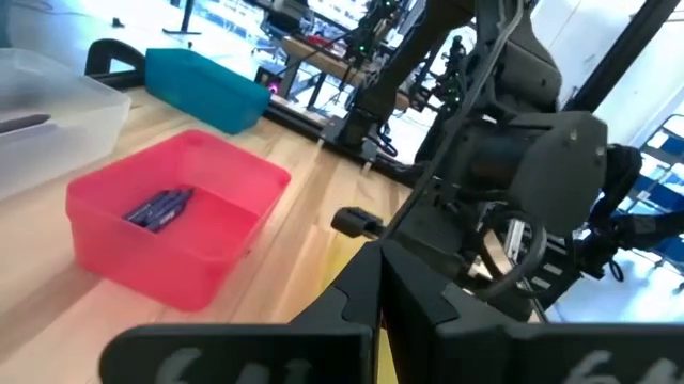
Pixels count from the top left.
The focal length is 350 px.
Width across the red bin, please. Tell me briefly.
129 mm

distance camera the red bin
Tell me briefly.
247 mm.

